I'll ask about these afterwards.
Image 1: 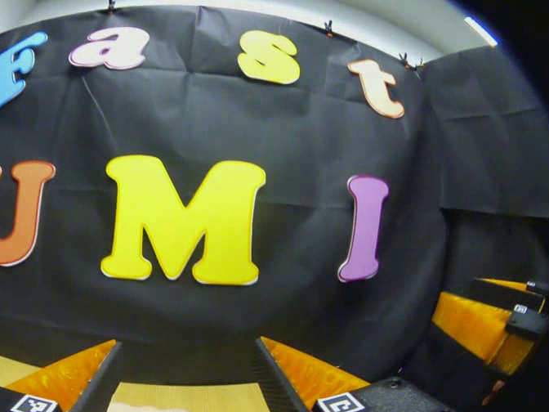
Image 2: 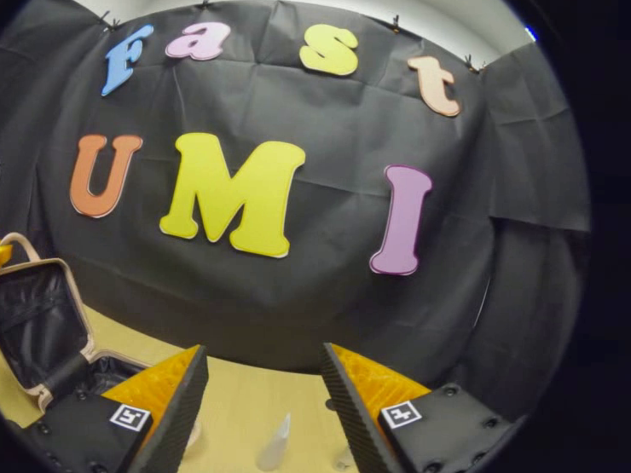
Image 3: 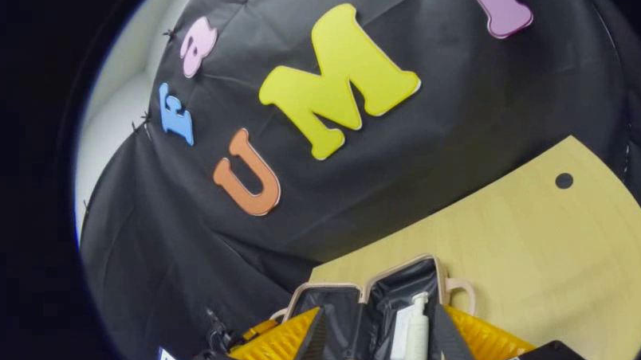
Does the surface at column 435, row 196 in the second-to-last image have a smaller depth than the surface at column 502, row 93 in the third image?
No.
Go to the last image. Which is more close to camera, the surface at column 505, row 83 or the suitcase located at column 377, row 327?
The surface at column 505, row 83.
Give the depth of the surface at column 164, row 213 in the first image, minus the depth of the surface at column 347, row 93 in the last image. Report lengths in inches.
-4.1 inches.
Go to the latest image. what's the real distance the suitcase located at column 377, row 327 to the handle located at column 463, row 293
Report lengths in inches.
Approx. 8.9 inches.
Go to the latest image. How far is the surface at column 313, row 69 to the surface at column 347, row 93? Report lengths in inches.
Approx. 4.6 inches.
